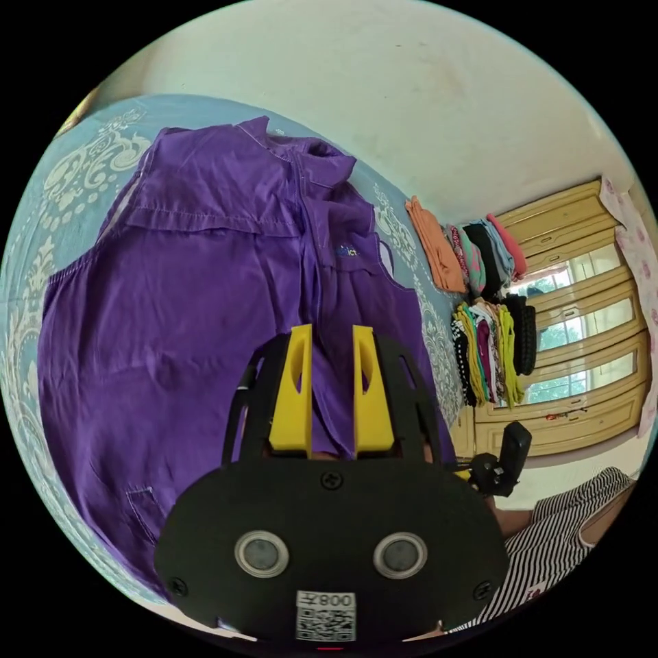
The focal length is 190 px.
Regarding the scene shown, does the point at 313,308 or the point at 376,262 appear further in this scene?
the point at 376,262

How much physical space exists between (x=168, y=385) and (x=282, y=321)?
0.521 feet

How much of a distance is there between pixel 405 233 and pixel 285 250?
632 millimetres

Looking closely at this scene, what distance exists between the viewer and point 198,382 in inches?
6.99

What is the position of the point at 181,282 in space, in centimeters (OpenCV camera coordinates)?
(-17.7, -6.3, 18.4)

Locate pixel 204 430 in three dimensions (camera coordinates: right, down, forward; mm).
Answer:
(-134, 101, 165)

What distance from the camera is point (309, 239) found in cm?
27.6

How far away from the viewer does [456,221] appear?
120.4 centimetres

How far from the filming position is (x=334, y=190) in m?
0.372

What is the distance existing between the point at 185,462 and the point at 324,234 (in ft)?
1.201

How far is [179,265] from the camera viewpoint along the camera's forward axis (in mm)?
184

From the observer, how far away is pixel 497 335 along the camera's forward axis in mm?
635

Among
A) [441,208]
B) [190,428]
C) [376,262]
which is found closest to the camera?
[190,428]

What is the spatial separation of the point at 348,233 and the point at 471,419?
221.4cm

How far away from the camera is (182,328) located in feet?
0.590

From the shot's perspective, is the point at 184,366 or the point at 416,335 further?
the point at 416,335

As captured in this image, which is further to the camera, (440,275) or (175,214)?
(440,275)

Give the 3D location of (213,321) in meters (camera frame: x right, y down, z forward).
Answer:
(-0.136, -0.017, 0.201)

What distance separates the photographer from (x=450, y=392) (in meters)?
0.645

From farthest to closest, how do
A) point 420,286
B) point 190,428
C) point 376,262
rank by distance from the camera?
1. point 420,286
2. point 376,262
3. point 190,428

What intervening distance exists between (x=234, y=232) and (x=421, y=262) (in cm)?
73.4

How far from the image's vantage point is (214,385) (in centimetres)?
18.5

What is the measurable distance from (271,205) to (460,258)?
4.056 feet
